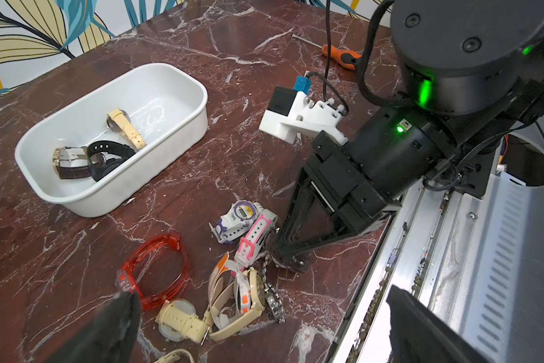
Is the red translucent watch on the left or right of the gripper as seen in the photo? Left
What advance is still needed to bring the fingertips level with the red translucent watch, in m? 0.171 meters
